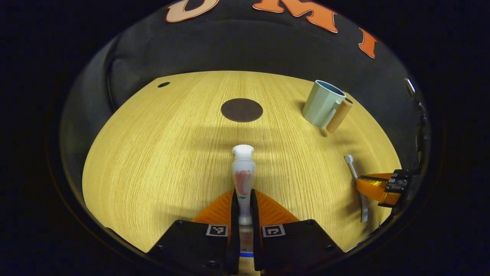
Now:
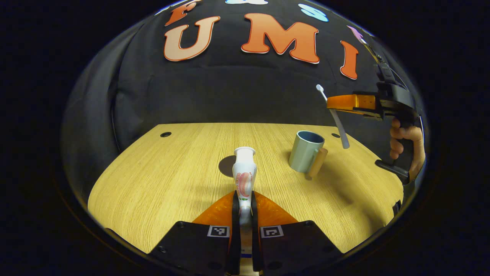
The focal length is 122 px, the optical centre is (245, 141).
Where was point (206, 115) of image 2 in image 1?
[209, 64]
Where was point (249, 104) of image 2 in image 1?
[259, 53]
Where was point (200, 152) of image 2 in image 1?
[201, 97]
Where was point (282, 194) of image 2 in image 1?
[296, 148]
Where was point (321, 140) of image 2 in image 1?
[341, 94]
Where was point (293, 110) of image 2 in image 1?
[307, 66]
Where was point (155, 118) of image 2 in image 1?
[153, 73]
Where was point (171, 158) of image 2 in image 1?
[167, 105]
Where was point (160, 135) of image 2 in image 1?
[158, 86]
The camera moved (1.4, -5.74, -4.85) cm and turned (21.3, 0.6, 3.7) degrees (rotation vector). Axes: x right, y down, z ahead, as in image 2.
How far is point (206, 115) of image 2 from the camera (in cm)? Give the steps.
Same point in image 1: (209, 64)
Lens distortion: too large to triangulate
Estimated depth ≈ 63.1 cm
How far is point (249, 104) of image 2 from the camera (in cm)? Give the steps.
Same point in image 1: (259, 53)
Lens distortion: too large to triangulate
Estimated depth ≈ 60.0 cm
